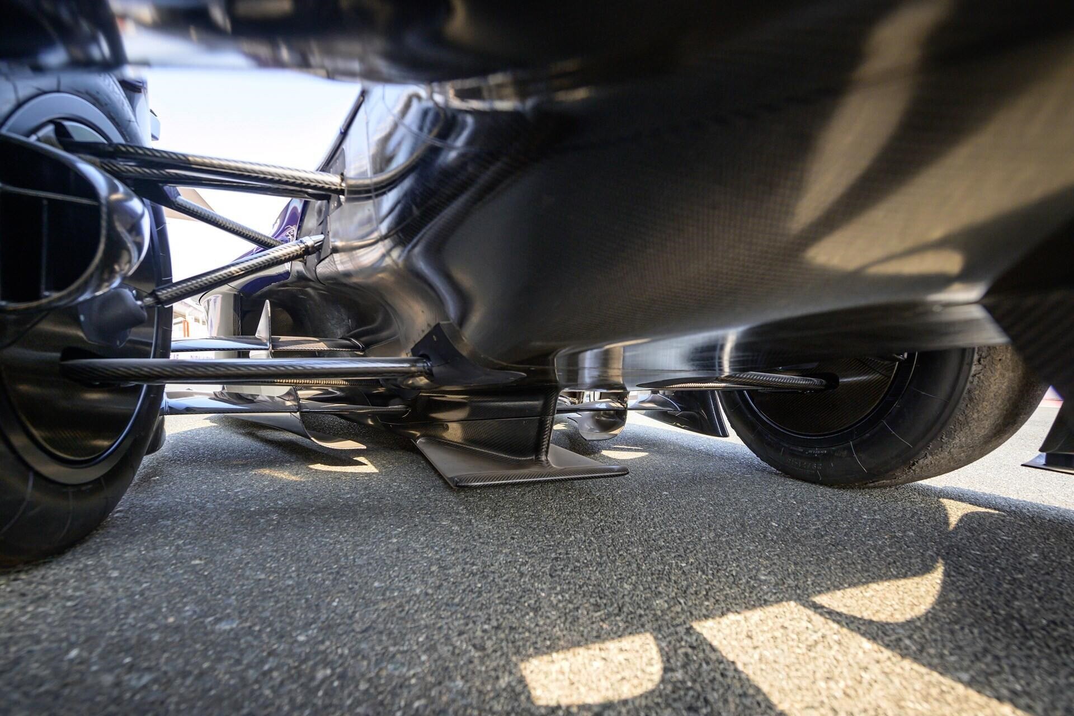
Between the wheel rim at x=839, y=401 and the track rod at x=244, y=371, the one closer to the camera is the track rod.
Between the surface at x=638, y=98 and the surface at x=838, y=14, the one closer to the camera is the surface at x=838, y=14.
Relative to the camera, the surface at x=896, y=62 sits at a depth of 0.37 m.
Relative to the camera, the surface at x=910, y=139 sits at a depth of 0.39 m.
